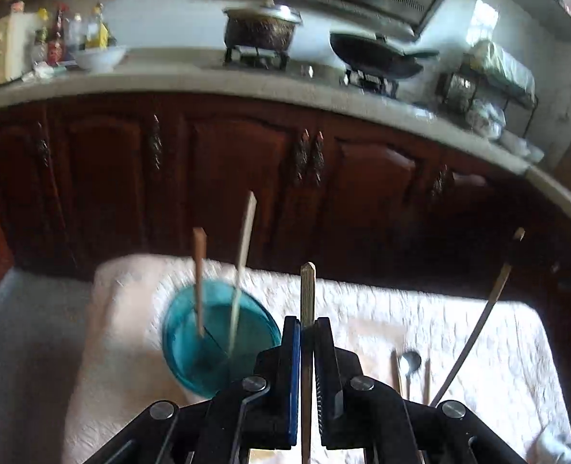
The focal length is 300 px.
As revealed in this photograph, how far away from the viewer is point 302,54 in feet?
3.585

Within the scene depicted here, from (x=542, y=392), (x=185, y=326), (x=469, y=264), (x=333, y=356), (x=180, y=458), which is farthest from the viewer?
(x=469, y=264)

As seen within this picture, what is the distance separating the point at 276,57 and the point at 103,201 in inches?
28.58

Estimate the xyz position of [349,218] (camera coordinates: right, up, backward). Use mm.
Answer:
(199, 42, -915)

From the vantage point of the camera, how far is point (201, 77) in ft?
2.037

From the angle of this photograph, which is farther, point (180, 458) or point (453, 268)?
point (453, 268)

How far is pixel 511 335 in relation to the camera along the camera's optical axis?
17.40 inches

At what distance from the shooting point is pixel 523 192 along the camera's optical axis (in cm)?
83.0

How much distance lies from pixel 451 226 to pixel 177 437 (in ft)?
3.607

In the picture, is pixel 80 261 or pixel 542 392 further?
pixel 80 261

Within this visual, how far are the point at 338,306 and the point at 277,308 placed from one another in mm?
93

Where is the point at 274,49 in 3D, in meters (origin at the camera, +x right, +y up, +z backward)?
(-0.040, 0.552, -0.776)

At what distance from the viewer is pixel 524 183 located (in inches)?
32.28

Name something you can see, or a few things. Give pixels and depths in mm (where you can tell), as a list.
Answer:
- quilted cloth (452, 322): 445 mm
- spoon (407, 365): 400 mm
- wooden chopstick (307, 390)
- blue glass cup (212, 341)

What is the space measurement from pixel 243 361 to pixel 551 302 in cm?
96.1

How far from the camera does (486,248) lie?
3.390 ft

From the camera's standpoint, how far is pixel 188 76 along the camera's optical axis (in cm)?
61.6

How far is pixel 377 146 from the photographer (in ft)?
2.556
